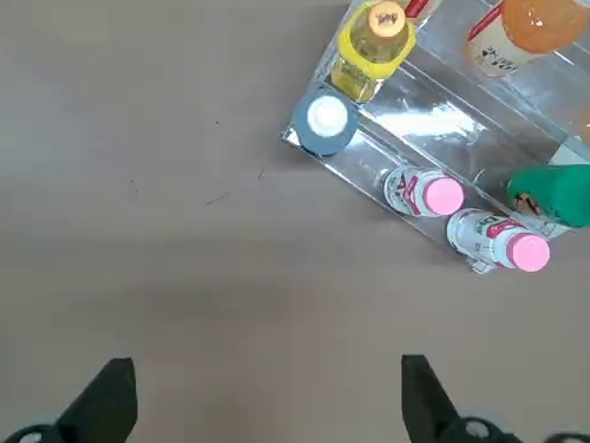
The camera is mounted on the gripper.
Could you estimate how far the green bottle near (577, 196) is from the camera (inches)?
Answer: 17.1
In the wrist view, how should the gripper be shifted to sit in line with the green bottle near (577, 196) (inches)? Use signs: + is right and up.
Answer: [10.9, 1.0]
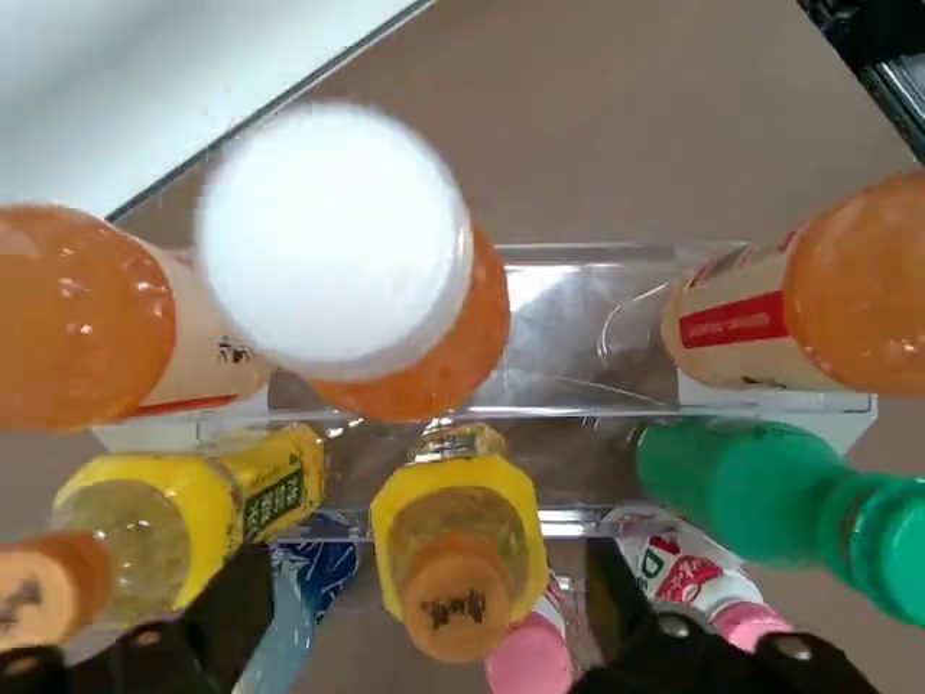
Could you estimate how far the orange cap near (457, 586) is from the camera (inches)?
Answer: 5.2
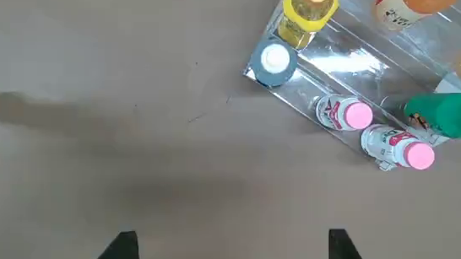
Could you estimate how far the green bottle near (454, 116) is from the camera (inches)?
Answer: 17.1
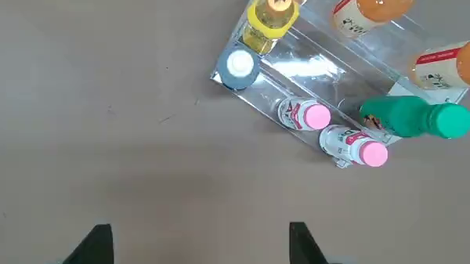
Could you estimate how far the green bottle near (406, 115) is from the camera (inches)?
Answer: 17.2
